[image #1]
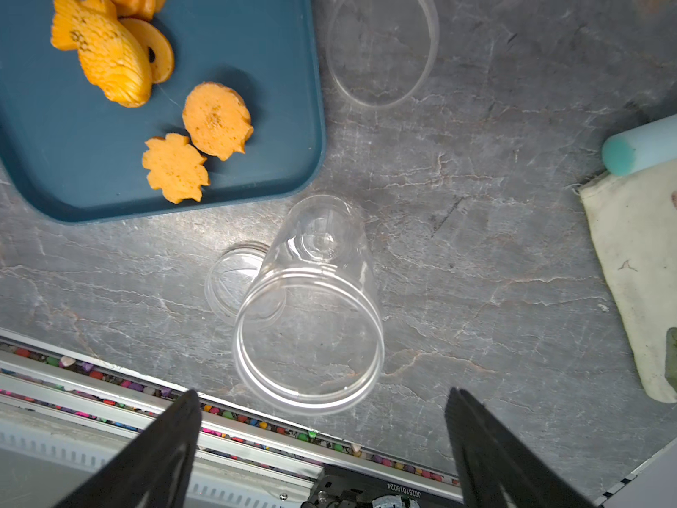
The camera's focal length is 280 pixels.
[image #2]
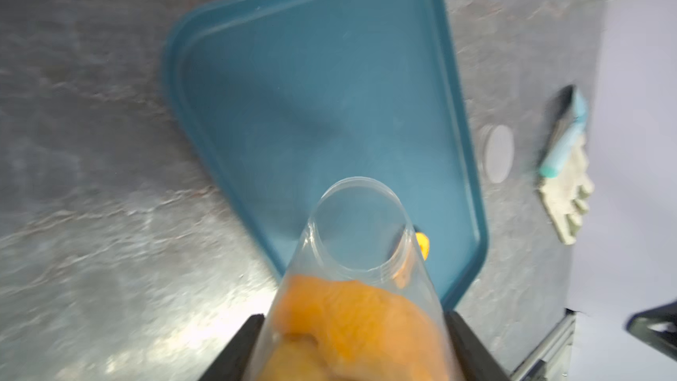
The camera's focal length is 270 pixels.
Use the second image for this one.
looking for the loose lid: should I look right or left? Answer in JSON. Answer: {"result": "right"}
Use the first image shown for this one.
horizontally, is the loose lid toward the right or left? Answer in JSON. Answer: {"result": "left"}
